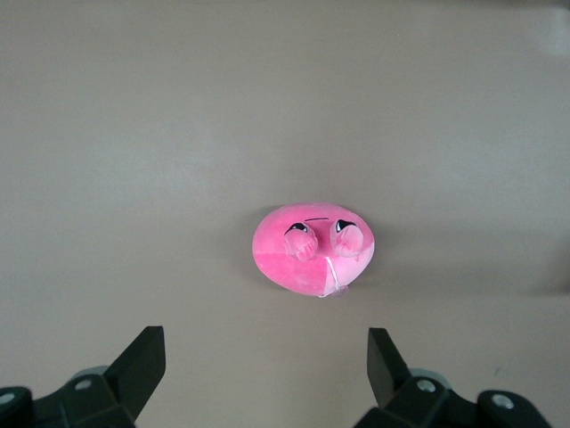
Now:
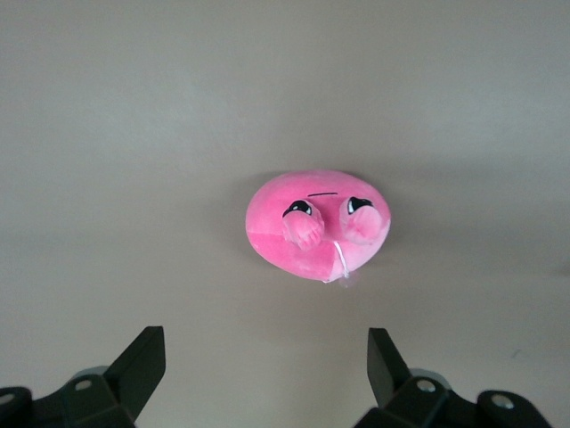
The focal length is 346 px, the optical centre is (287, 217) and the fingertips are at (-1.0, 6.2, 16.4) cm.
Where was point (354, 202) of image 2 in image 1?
[341, 223]
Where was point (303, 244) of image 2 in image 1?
[300, 255]
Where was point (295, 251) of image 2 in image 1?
[294, 267]
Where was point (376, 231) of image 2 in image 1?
[359, 245]
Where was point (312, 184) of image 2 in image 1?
[308, 211]
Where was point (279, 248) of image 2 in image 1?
[280, 265]
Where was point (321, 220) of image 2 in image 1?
[315, 237]
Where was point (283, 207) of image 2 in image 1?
[284, 229]
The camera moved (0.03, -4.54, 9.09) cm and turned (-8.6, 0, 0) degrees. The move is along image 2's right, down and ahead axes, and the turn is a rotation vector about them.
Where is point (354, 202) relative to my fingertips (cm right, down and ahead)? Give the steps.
Same point in image 1: (341, 223)
Lens distortion: small
With the camera's turn undone = (341, 223) rotated by (8.6, 0, 0) degrees = (341, 171)
Disparity in y = 171 - 202 = -31 px
Pixels from centre = 171 - 217 = -46 px
Depth = (focal length · move down - pixels from centre · move ahead) / disparity = (346 · (-4.54) - (-46) · 9.09) / (-31) = (-1570.84 - (-418.14)) / (-31) = -1152.7 / (-31) = 37.2 cm
Right of the camera = (x - centre x) · depth / focal length = (354 - 287) · 37.2 / 346 = 7.2 cm
Down from the camera = (y - centre y) · depth / focal length = (202 - 217) · 37.2 / 346 = -1.6 cm
From the fingertips = (right, down, depth) - fingertips = (7.2, -1.6, 37.2) - (-1.0, 6.2, 16.4) = (8.2, -7.8, 20.8) cm
Between the fingers? no
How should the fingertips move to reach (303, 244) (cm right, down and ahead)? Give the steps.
Same point in image 1: (300, 255)
Lens distortion: small
With the camera's turn undone = (300, 255) rotated by (8.6, 0, 0) degrees = (300, 203)
Disparity in y = 203 - 244 = -41 px
Pixels from centre = 203 - 217 = -14 px
Depth = (focal length · move down - pixels from centre · move ahead) / disparity = (346 · (-4.54) - (-14) · 9.09) / (-41) = (-1570.84 - (-127.26)) / (-41) = -1443.58 / (-41) = 35.2 cm
Right of the camera = (x - centre x) · depth / focal length = (303 - 287) · 35.2 / 346 = 1.6 cm
Down from the camera = (y - centre y) · depth / focal length = (244 - 217) · 35.2 / 346 = 2.7 cm
From the fingertips = (right, down, depth) - fingertips = (1.6, 2.7, 35.2) - (-1.0, 6.2, 16.4) = (2.6, -3.5, 18.8) cm
Between the fingers? no
